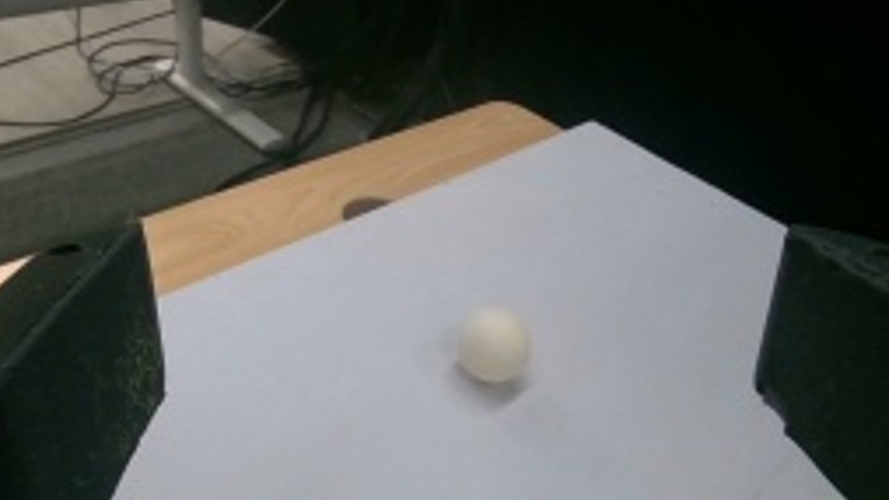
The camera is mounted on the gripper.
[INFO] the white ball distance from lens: 0.399 m
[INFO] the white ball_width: 0.037 m
